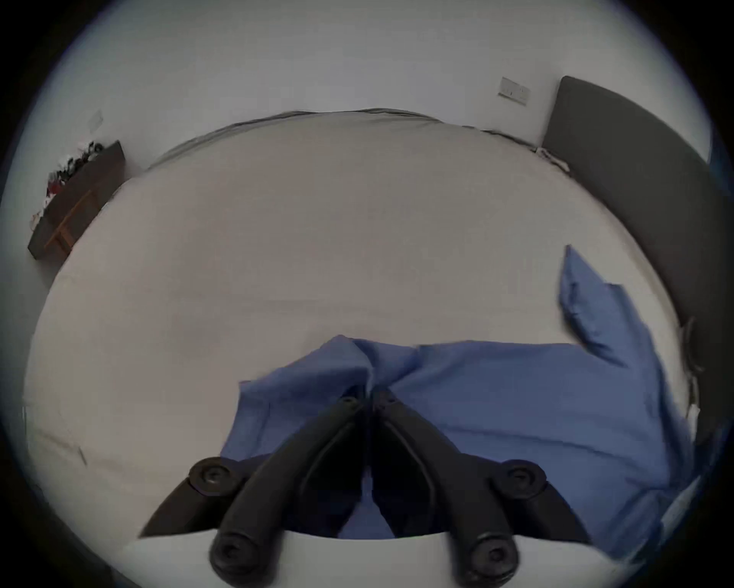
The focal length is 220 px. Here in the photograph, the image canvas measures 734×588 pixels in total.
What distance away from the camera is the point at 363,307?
15.2cm

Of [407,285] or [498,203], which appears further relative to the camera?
[498,203]

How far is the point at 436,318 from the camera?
0.150m

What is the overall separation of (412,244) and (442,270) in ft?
0.124

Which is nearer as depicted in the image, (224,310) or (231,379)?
(231,379)

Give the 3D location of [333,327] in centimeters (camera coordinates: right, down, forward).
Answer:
(-2.2, 2.1, 14.2)

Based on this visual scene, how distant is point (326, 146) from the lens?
358 mm

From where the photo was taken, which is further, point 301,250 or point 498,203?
point 498,203

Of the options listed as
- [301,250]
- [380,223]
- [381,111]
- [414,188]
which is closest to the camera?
[301,250]

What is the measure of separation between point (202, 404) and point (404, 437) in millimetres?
127

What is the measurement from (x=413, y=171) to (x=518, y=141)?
3.149ft

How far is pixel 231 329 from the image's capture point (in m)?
0.135

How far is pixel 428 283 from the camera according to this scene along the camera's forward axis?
0.552 feet

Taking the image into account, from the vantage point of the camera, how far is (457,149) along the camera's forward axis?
40.8 cm

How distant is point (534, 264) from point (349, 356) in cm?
21.9

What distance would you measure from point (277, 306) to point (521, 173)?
1.870 feet

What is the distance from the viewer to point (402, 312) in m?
0.152

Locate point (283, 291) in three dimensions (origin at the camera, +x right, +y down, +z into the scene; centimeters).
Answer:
(-6.3, -0.2, 15.6)

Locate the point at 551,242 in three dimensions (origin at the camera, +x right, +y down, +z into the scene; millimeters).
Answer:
(256, -73, 224)

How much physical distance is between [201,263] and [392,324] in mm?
187

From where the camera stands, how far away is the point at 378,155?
1.074ft

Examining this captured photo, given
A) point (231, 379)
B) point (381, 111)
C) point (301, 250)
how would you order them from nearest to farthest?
point (231, 379), point (301, 250), point (381, 111)

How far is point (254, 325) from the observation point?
0.455ft
